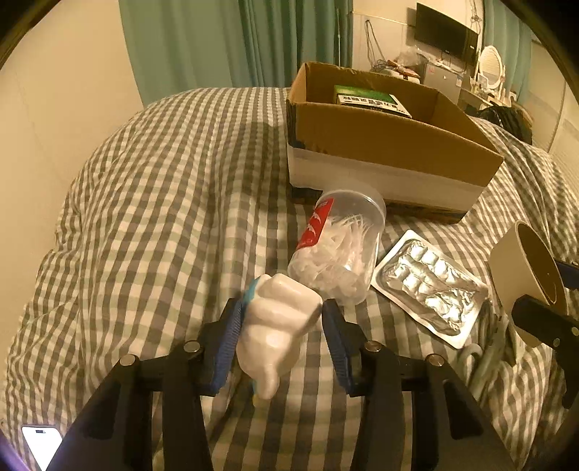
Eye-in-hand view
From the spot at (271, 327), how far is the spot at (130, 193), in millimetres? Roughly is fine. 196
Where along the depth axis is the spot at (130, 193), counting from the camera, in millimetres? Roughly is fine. 188
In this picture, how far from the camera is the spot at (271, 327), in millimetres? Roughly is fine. 109
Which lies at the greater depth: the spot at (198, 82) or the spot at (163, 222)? spot at (198, 82)
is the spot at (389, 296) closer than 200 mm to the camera yes
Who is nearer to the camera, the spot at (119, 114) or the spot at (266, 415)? spot at (266, 415)
